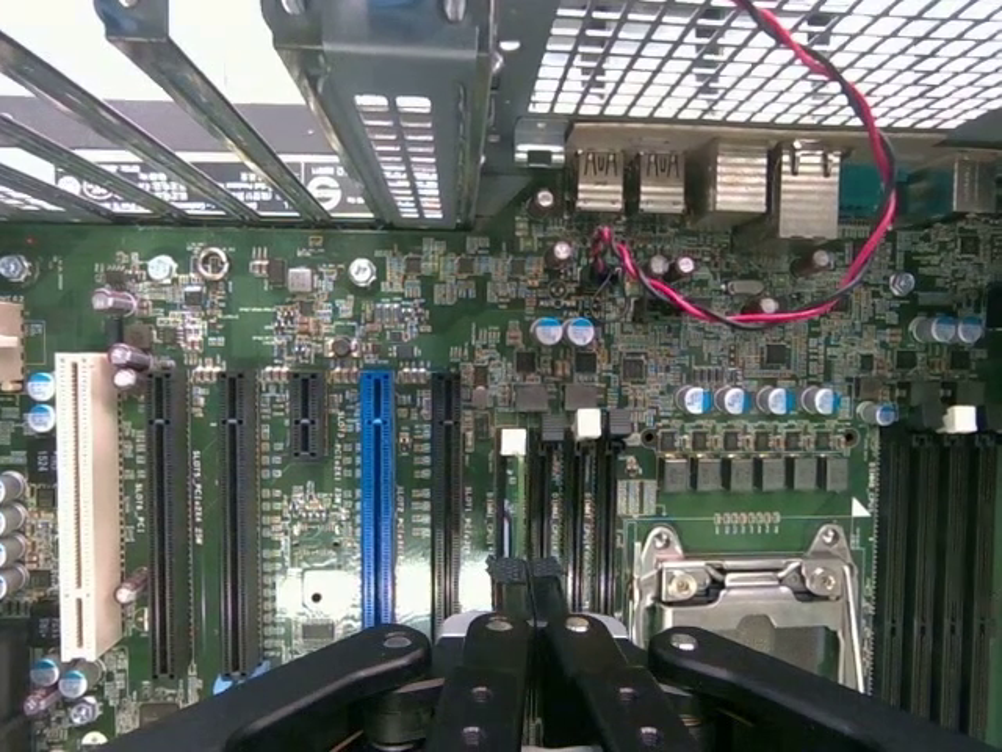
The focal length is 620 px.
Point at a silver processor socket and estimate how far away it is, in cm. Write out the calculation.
Position in the image: (752, 603)
Edges: (631, 606), (860, 606)
Size in the image = 860 - 631 = 229 px
True size: about 7.6 cm
Depth = focal length * true size / size in the image = 620 * 7.6 / 229 = 20.6 cm
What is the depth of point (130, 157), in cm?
12.6
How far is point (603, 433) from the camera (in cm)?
17.9
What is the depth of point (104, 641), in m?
0.174
